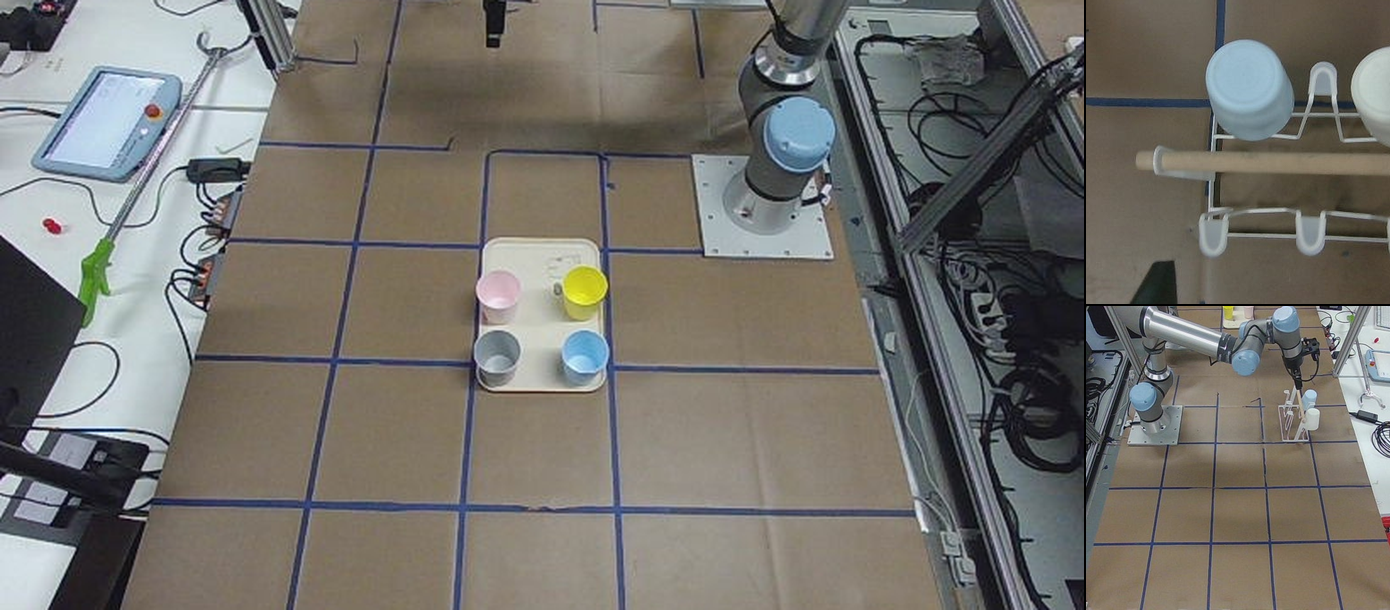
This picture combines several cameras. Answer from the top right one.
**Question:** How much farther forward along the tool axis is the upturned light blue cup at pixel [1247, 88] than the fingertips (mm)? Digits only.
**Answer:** 151

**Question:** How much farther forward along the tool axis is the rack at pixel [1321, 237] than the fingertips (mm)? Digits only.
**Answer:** 116

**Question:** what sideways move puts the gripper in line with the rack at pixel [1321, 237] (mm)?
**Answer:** 23 to the right

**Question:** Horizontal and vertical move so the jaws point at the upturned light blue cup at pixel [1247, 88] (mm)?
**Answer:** 28 to the left, then 64 up

